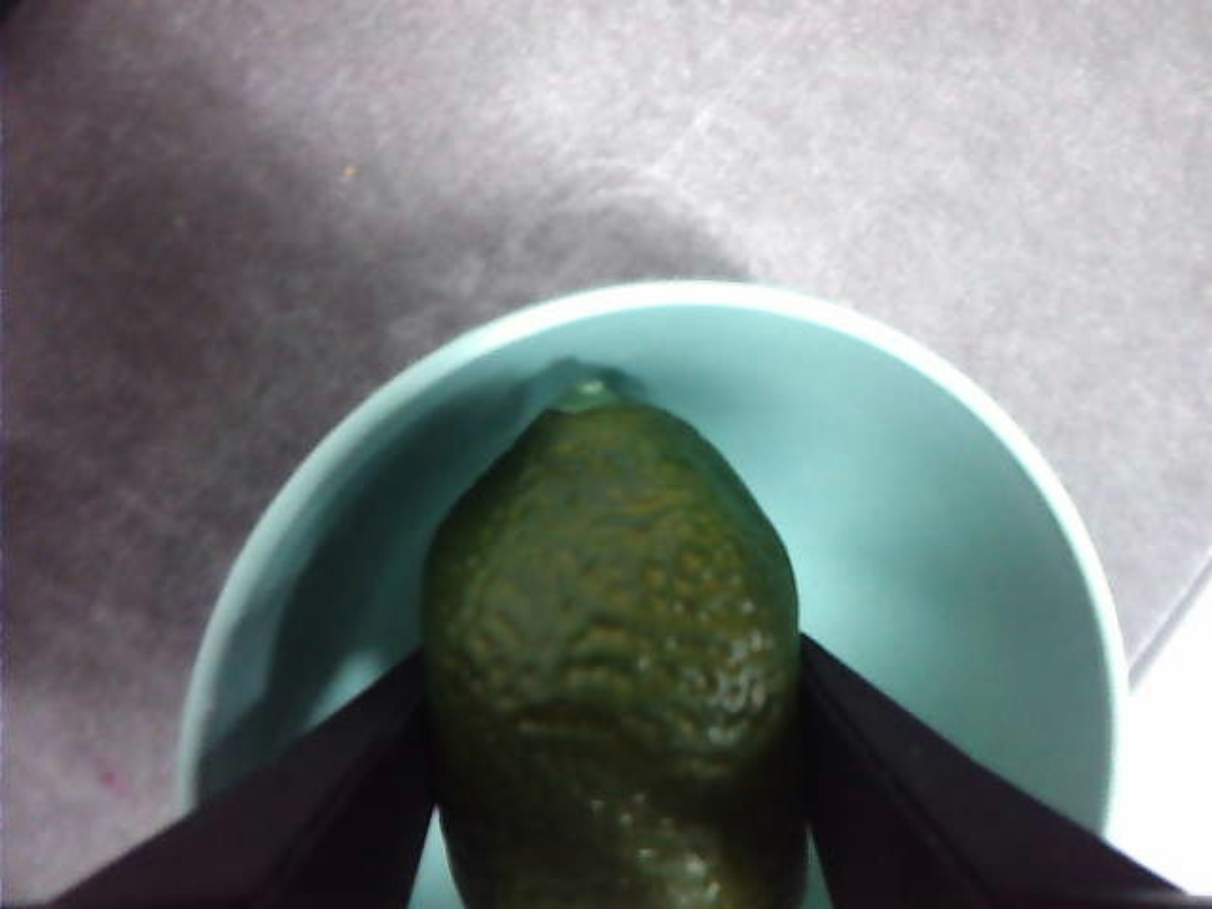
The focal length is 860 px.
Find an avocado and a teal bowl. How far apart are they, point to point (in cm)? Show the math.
Avocado: pixel (612, 625), depth ≈ 8.7 cm
Teal bowl: pixel (949, 576), depth ≈ 13.4 cm
Gap across the image ≈ 5.2 cm
Depth gap = 13.4 - 8.7 = 4.7 cm
Distance = sqrt(gap across the image^2 + depth gap^2) = sqrt(5.2^2 + 4.7^2) = 7.0 cm
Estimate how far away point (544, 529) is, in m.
0.093
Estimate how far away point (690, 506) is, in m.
0.096
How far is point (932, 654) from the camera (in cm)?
13.8
